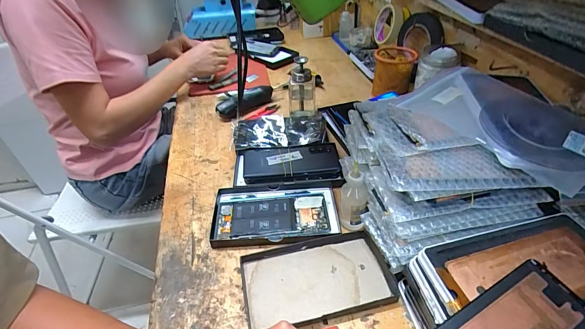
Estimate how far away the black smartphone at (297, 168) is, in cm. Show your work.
Edges: (243, 169), (339, 162)
Real span parallel to the image plane: about 16.8 cm
Span in the image = sqrt((339 - 243)^2 + (169 - 162)^2) = 96 px
Focal length: about 320 px
Distance = focal length * real span / span in the image = 320 * 16.8 / 96 = 56.0 cm
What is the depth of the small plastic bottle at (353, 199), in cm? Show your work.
Edges: (355, 160), (352, 230)
Real span parallel to the image plane: about 9.4 cm
Span in the image = sqrt((355 - 352)^2 + (230 - 160)^2) = 70 px
Distance = focal length * real span / span in the image = 320 * 9.4 / 70 = 43.0 cm
